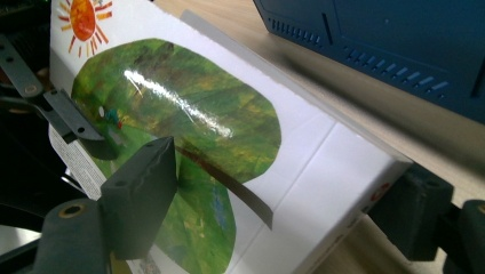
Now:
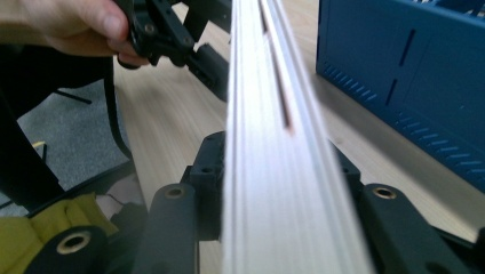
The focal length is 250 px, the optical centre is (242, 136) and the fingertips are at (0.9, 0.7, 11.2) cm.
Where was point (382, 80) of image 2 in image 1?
[315, 19]
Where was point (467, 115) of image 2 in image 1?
[396, 29]
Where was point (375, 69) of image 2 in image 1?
[305, 9]
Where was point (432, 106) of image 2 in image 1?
[365, 30]
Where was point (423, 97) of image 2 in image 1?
[353, 23]
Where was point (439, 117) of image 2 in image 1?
[376, 39]
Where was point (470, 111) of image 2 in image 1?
[396, 23]
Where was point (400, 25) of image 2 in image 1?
out of view
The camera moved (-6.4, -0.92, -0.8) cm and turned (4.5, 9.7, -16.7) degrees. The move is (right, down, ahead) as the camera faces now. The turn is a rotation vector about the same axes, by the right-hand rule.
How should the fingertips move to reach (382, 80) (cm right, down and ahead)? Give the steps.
Match in image 1: (315, 19)
Lens distortion: small
Without the rotation = (315, 19) rotated by (-4.5, -9.7, 16.7) degrees = (295, 64)
Parallax in x = 295 − 382 = -87 px
Pixels from centre = 295 − 242 = 53 px
Depth = (focal length × move right − pixels from centre × move ahead) ÷ parallax = (250 × (-6.4) − 53 × (-0.8)) ÷ (-87) = (-1600 − (-42.4)) ÷ (-87) = -1557.6 ÷ (-87) = 17.9 cm
Right of the camera ≈ 10.2 cm
Down from the camera ≈ -4.1 cm
Offset = (right, down, depth) − fingertips = (10.2, -4.1, 17.9) − (0.9, 0.7, 11.2) = (9.3, -4.8, 6.7) cm
Between the fingers? no
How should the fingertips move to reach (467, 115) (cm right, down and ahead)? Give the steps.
Match in image 1: (396, 29)
Lens distortion: small
Without the rotation = (396, 29) rotated by (-4.5, -9.7, 16.7) degrees = (359, 97)
Parallax in x = 359 − 467 = -108 px
Pixels from centre = 359 − 242 = 117 px
Depth = (focal length × move right − pixels from centre × move ahead) ÷ parallax = (250 × (-6.4) − 117 × (-0.8)) ÷ (-108) = (-1600 − (-93.6)) ÷ (-108) = -1506.4 ÷ (-108) = 13.9 cm
Right of the camera ≈ 12.7 cm
Down from the camera ≈ -1.2 cm
Offset = (right, down, depth) − fingertips = (12.7, -1.2, 13.9) − (0.9, 0.7, 11.2) = (11.8, -1.9, 2.7) cm
Between the fingers? no
